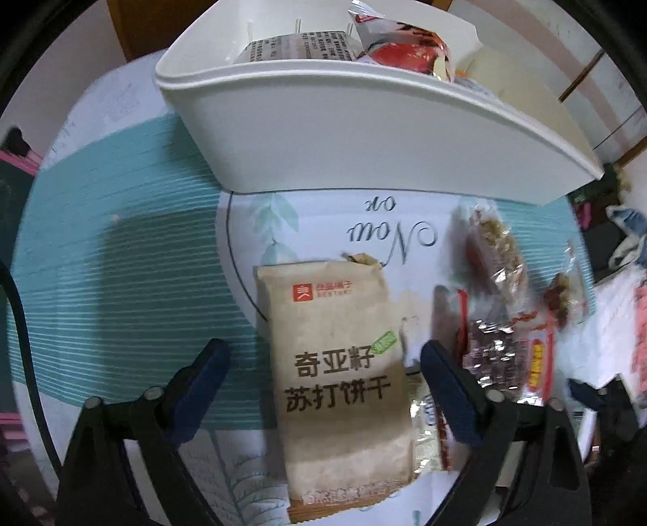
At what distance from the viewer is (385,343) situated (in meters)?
0.103

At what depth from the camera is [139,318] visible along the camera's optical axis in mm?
113

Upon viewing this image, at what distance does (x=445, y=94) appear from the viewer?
71mm

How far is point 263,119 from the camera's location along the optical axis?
0.085 metres

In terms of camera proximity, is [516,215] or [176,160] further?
[516,215]

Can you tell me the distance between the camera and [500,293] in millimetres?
116

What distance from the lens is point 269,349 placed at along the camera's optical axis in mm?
119

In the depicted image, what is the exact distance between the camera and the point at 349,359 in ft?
0.332

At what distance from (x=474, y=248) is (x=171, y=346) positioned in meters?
0.189

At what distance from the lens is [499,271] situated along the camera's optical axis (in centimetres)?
11.8

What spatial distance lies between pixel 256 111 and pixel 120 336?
0.463 feet

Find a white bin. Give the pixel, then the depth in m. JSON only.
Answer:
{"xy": [364, 134], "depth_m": 0.101}

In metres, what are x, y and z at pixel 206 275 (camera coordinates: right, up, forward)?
(-0.062, -0.001, 0.124)

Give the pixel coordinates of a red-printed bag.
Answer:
(404, 45)

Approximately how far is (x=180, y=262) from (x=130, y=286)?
0.039 meters

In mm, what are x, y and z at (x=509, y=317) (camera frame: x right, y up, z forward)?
(112, -26, 115)

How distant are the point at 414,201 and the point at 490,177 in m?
0.064

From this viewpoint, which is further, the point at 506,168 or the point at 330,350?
the point at 506,168

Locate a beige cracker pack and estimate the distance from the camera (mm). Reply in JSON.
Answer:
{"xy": [336, 364], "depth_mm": 101}

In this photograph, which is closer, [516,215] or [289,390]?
[289,390]
